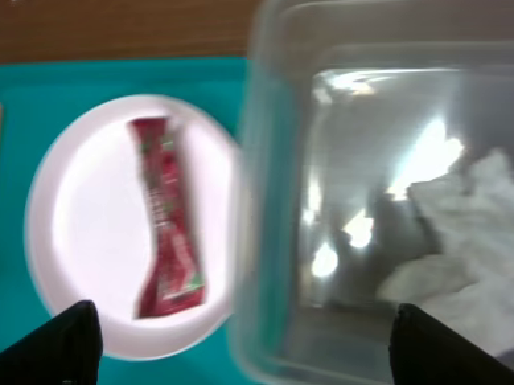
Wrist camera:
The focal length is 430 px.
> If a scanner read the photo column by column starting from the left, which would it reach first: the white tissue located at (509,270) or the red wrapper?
The red wrapper
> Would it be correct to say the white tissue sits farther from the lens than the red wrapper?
No
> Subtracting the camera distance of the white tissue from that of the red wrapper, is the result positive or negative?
Positive
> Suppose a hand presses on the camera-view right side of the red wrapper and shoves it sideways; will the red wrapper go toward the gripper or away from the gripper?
Away from the gripper
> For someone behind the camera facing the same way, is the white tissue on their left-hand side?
No
